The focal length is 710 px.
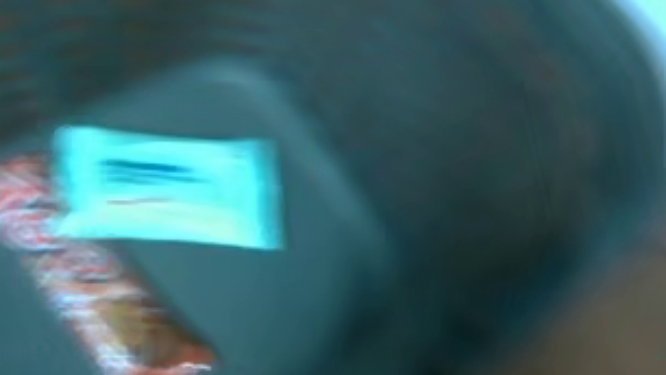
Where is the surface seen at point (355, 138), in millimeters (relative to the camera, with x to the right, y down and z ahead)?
(17, -33, 485)

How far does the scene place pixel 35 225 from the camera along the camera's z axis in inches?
17.74

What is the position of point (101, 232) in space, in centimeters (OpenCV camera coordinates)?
(-14.5, 2.8, 45.7)

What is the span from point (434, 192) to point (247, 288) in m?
0.136

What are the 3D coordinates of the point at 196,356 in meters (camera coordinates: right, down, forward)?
(-0.082, 0.103, 0.439)

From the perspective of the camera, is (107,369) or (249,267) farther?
(249,267)

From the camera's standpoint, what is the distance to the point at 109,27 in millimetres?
436

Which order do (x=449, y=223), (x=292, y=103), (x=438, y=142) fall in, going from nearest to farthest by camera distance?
(x=438, y=142), (x=449, y=223), (x=292, y=103)

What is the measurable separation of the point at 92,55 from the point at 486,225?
26.2cm

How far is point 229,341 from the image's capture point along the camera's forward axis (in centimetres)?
44.9

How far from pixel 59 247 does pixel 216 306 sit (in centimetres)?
10.2

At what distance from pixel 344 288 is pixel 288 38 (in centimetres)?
17.4

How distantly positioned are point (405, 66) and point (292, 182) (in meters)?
0.138

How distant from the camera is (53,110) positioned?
0.465 m

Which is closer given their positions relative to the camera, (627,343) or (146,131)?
(146,131)

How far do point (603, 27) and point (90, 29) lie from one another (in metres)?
0.290

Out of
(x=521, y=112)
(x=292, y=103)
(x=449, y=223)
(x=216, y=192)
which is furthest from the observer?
(x=292, y=103)

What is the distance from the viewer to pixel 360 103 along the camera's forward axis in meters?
0.462

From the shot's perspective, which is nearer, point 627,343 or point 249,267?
point 249,267

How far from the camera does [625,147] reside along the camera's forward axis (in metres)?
0.288

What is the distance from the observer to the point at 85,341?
432 millimetres

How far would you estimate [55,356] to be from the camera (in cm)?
42.6

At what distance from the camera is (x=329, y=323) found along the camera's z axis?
1.539 feet
